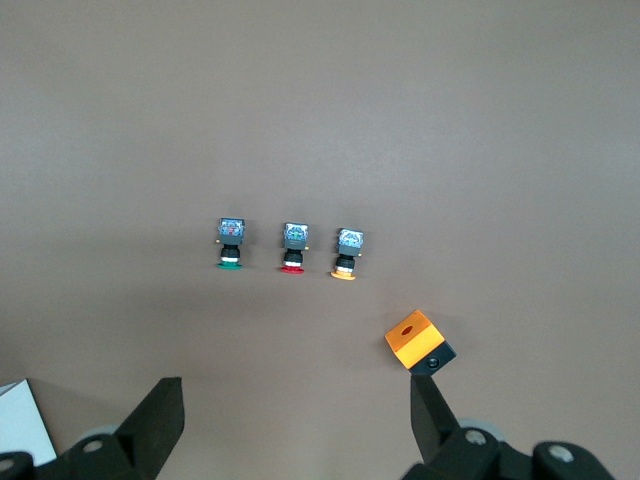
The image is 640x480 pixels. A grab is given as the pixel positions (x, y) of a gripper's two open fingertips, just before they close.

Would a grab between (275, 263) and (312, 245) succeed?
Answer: Yes

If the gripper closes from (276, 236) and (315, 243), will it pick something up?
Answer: Yes

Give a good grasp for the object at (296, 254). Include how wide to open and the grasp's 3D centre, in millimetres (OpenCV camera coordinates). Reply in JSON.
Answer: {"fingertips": [[279, 245], [312, 248]], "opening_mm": 53, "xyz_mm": [-41, 9, 609]}

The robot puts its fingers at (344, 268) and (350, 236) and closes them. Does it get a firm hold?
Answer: No

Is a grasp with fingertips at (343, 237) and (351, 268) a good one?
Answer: No

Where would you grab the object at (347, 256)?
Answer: [[331, 250], [363, 255]]

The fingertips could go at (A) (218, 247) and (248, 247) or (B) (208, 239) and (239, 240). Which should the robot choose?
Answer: A

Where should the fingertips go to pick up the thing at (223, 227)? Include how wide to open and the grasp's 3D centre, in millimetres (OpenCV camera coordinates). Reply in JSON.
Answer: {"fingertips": [[216, 241], [251, 243]], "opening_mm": 53, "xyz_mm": [-138, 2, 602]}

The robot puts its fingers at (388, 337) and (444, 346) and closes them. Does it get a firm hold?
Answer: No

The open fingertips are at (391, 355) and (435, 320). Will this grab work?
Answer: Yes

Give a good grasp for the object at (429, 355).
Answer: [[398, 365], [443, 328]]

